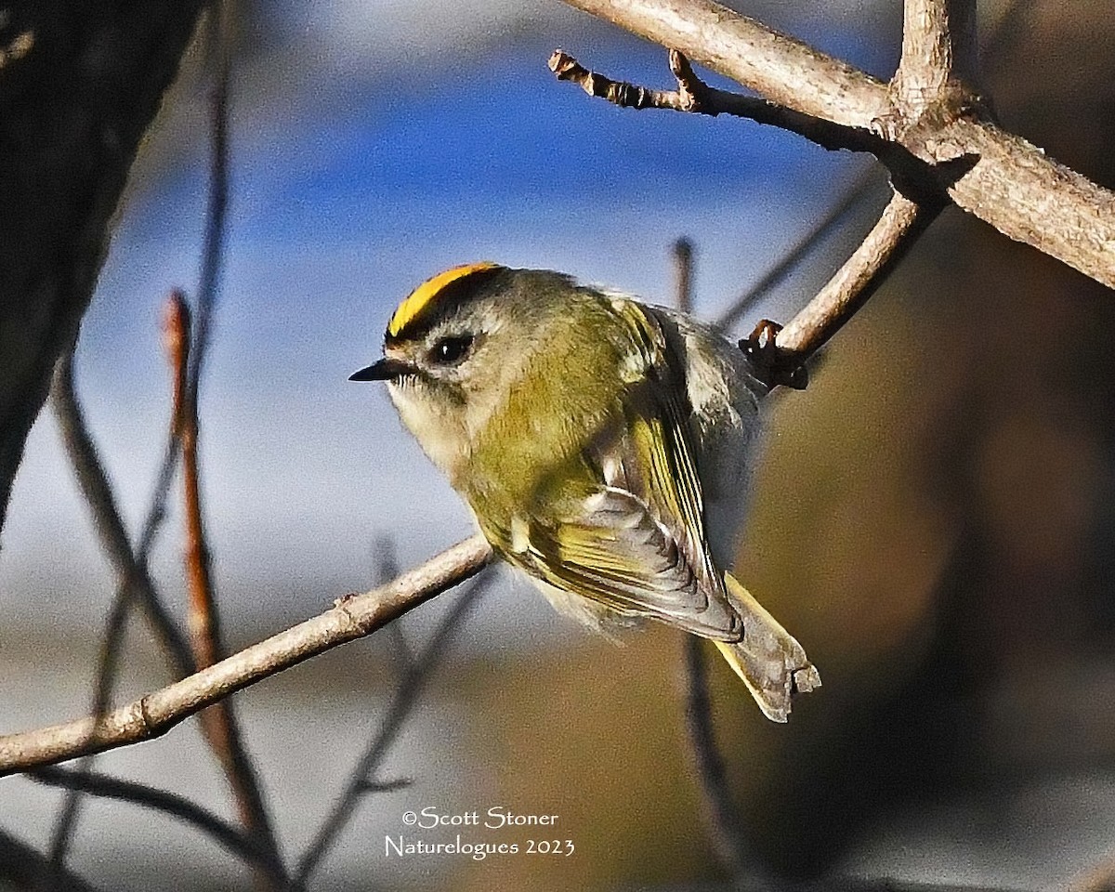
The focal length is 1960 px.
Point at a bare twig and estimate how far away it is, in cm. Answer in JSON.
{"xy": [205, 598], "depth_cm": 27.9}
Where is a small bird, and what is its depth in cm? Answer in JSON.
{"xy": [596, 452], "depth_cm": 27.8}
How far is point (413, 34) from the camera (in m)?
0.312
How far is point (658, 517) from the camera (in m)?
0.271
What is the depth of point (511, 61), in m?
0.310
